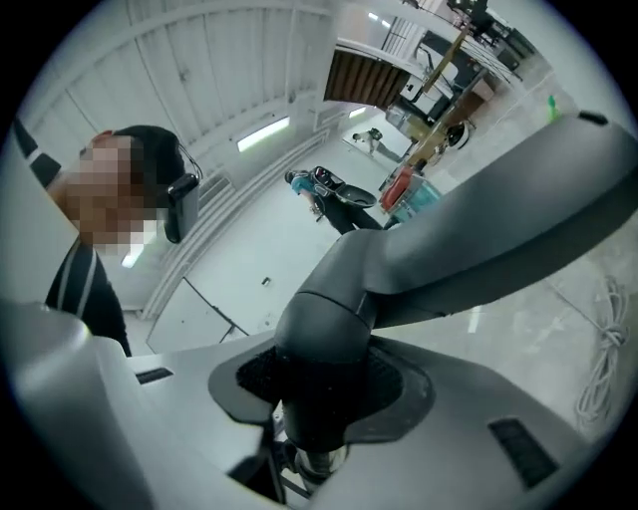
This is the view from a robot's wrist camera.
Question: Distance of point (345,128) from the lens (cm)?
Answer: 390.2 cm

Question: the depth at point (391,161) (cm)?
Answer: 379.4 cm

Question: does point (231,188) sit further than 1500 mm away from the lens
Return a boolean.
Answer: True

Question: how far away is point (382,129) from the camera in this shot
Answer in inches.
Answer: 165.4 in

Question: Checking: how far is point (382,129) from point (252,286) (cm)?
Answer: 627.4 cm

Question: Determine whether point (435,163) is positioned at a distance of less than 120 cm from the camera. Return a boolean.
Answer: False

